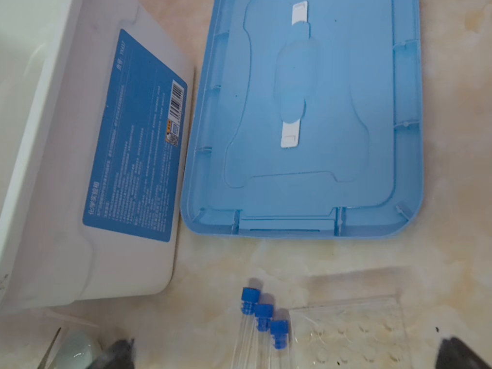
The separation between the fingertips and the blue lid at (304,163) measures 22.6cm.
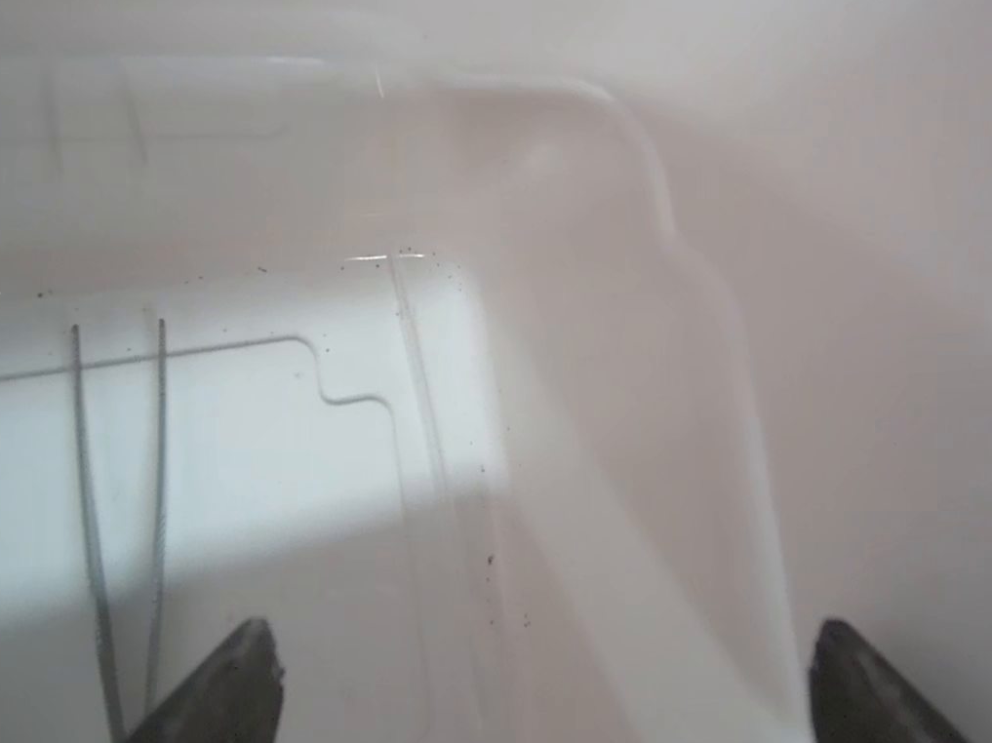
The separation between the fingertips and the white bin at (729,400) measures 5.2cm.
